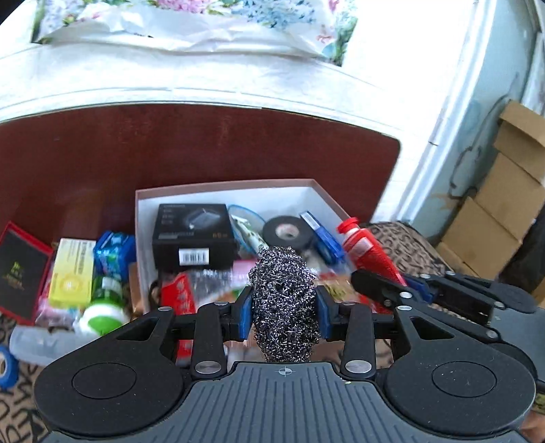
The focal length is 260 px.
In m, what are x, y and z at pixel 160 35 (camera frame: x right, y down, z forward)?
(-0.143, -0.234, 0.234)

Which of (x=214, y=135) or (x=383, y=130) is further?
(x=383, y=130)

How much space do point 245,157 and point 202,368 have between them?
357 mm

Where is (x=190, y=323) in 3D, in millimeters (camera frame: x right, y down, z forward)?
(-32, 39, 90)

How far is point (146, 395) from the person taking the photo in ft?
0.147

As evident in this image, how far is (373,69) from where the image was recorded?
419 millimetres

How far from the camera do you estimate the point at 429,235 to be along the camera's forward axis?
105.8 centimetres

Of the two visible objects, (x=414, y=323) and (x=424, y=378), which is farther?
(x=414, y=323)

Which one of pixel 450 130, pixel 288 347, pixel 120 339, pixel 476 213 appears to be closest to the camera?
pixel 120 339

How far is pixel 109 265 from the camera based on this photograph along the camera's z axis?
0.311 meters

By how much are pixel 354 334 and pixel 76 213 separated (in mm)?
403

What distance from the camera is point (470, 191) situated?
1041 mm

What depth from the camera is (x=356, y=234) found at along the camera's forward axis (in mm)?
181

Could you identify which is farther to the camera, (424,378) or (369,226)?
(369,226)

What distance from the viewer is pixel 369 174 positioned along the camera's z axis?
533mm

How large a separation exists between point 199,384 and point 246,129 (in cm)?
35.5

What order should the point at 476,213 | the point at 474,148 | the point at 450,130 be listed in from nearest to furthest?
the point at 450,130
the point at 474,148
the point at 476,213

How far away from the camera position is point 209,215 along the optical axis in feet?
1.130

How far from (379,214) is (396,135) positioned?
273mm

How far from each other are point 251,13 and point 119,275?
1.314 ft

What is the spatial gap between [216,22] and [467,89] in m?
0.731

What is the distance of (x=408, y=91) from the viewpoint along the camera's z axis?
494 mm

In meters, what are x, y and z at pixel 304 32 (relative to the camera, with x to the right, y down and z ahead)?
(0.040, -0.257, 0.274)
